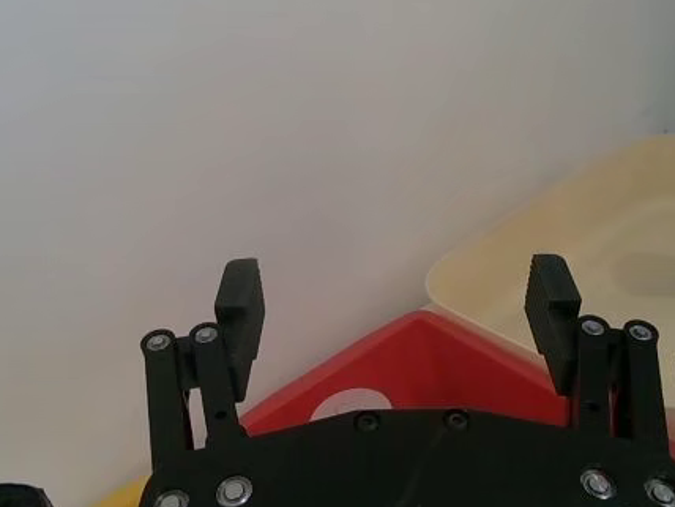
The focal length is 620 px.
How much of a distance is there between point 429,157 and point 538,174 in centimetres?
15.3

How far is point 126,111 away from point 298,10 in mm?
133

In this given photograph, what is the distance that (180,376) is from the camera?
0.153 m

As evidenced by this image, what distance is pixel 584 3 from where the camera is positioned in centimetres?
57.7

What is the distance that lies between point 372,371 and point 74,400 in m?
0.201

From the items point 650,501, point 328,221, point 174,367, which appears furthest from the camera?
point 328,221

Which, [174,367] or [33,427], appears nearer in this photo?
[174,367]

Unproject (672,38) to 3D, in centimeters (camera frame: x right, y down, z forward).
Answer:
(39.1, -25.0, 68.2)

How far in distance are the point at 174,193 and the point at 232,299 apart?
0.269m

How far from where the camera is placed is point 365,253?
20.59 inches

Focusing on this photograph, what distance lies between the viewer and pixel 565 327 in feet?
0.499

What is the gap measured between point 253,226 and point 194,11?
0.502 feet

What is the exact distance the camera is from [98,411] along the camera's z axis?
446 millimetres

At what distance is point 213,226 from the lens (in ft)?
1.444

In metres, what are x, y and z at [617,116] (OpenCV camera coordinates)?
(0.311, -0.152, 0.662)

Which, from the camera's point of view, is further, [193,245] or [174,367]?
[193,245]

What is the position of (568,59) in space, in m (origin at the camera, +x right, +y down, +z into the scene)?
(0.228, -0.191, 0.587)

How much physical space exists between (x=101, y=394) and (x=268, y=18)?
279mm

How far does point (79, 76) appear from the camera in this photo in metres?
0.356

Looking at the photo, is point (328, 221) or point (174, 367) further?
point (328, 221)

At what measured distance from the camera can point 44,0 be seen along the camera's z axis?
1.092ft

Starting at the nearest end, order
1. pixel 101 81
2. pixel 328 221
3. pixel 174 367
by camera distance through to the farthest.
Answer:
pixel 174 367
pixel 101 81
pixel 328 221

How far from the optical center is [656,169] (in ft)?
1.997
